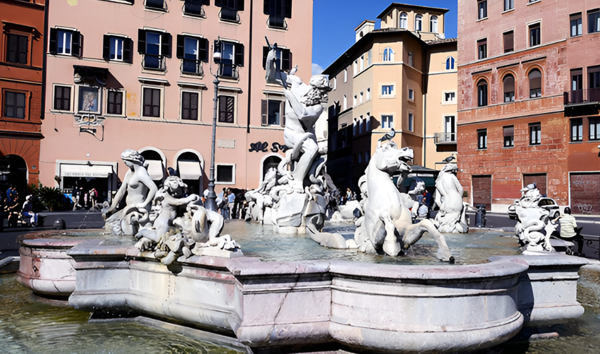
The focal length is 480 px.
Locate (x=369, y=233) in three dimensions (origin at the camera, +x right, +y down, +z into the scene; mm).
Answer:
(730, 595, 5062)

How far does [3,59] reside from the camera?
28.0m

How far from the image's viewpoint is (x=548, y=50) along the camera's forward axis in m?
29.3

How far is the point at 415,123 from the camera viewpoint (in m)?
40.0

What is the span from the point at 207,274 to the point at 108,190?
2623cm

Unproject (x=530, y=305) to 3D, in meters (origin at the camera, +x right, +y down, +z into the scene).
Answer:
(2.09, 1.16, 4.39)

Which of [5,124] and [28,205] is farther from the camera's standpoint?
[5,124]

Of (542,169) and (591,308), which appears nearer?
(591,308)

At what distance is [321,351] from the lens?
3.82m

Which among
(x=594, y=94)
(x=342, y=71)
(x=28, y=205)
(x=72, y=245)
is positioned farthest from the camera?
(x=342, y=71)

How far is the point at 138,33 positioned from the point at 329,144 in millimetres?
27910

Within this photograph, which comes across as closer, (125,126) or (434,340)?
(434,340)

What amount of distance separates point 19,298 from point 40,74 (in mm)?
27223

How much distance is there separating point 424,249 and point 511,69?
29.4 metres

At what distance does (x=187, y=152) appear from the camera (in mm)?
30203

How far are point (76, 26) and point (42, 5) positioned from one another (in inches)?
95.5

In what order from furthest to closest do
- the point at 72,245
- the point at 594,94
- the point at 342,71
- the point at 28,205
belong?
the point at 342,71 > the point at 594,94 > the point at 28,205 > the point at 72,245

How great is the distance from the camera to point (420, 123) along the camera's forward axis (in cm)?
4056

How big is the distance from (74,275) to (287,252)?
243cm

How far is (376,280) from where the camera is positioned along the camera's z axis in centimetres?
362

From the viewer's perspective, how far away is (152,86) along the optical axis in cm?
2988

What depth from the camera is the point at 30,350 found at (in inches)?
158

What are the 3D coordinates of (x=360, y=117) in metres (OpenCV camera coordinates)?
(5.25, -5.22, 42.06)
